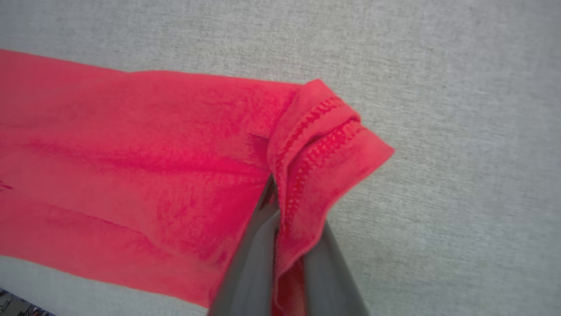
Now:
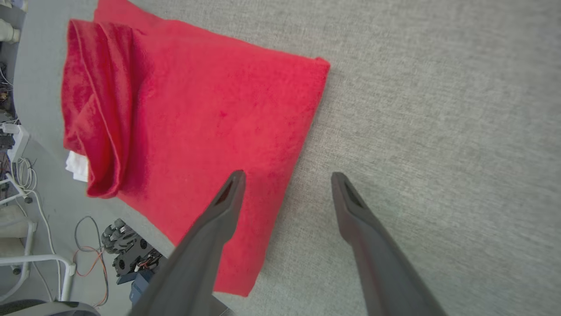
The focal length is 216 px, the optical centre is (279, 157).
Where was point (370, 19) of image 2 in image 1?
[125, 18]
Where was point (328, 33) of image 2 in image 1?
[95, 32]
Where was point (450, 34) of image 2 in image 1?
[183, 24]
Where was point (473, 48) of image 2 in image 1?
[199, 33]
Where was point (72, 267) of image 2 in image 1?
out of view
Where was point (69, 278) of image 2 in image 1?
out of view
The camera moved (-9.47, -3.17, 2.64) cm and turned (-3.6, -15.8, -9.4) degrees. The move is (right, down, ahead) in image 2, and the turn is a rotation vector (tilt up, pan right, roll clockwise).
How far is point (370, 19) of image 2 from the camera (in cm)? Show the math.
Same point in image 1: (125, 18)
Lens distortion: small
Without the rotation = (125, 18) rotated by (3.6, 15.8, 9.4) degrees = (219, 0)
Parallax in x = 219 - 370 = -151 px
Pixels from centre = 219 - 279 = -60 px
Depth = (focal length * move right - pixels from centre * move ahead) / parallax = (216 * (-9.47) - (-60) * 2.64) / (-151) = (-2045.52 - (-158.4)) / (-151) = -1887.12 / (-151) = 12.5 cm
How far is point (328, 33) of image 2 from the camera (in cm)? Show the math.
Same point in image 1: (95, 32)
Lens distortion: too large to triangulate
Depth by eye ~ 13.0 cm
